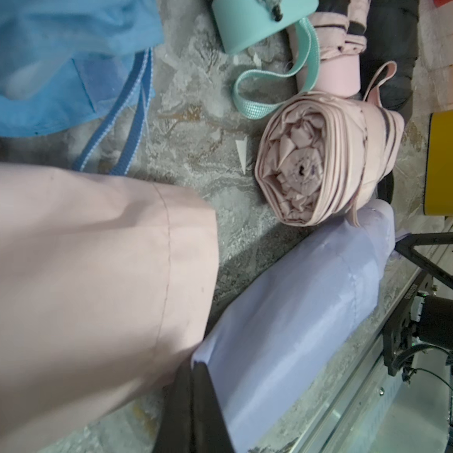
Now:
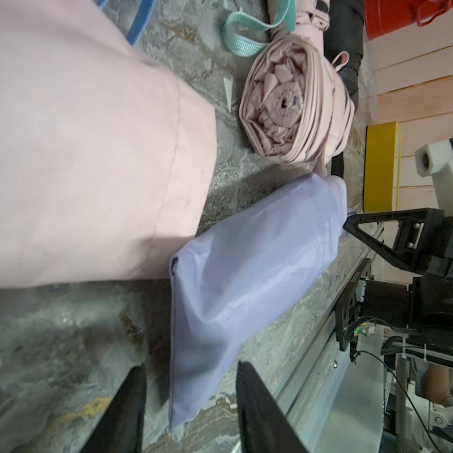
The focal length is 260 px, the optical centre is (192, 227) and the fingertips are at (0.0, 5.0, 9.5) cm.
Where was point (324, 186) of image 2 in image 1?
[358, 233]
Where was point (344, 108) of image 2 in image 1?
[384, 141]
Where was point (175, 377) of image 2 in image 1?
out of view
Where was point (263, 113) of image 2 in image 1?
[280, 176]
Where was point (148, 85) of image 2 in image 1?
[133, 246]
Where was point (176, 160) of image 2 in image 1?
[169, 298]
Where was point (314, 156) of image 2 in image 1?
[343, 211]
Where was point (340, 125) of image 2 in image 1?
[378, 163]
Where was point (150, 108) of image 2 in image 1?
[136, 269]
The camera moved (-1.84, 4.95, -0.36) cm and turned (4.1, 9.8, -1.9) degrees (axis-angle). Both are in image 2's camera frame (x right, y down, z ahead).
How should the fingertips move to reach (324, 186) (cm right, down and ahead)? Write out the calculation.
Match in image 1: (358, 233)
Lens distortion: small
Corrected for the turn = (358, 233) rotated by (-4.1, -9.8, 1.9) degrees = (301, 255)
Parallax in y = 255 - 186 = 69 px
Pixels from centre = 255 - 227 = 28 px
Depth = (focal length * move down - pixels from centre * move ahead) / parallax = (260 * 4.95 - 28 * (-0.36)) / 69 = (1287 - (-10.08)) / 69 = 1297.08 / 69 = 18.8 cm
Right of the camera: about 9.6 cm
Down from the camera: about -2.8 cm
Offset = (right, down, depth) - fingertips = (9.6, -2.8, 18.8) - (0.0, 5.0, 9.5) = (9.6, -7.8, 9.3) cm
Between the fingers? no
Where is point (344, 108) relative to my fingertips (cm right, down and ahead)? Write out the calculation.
Match in image 1: (384, 141)
Lens distortion: small
Corrected for the turn = (384, 141) rotated by (-4.1, -9.8, 1.9) degrees = (322, 174)
Parallax in y = 174 - 108 = 66 px
Pixels from centre = 174 - 227 = -53 px
Depth = (focal length * move down - pixels from centre * move ahead) / parallax = (260 * 4.95 - (-53) * (-0.36)) / 66 = (1287 - 19.08) / 66 = 1267.92 / 66 = 19.2 cm
Right of the camera: about 11.3 cm
Down from the camera: about -8.2 cm
Offset = (right, down, depth) - fingertips = (11.3, -8.2, 19.2) - (0.0, 5.0, 9.5) = (11.3, -13.2, 9.7) cm
Between the fingers? no
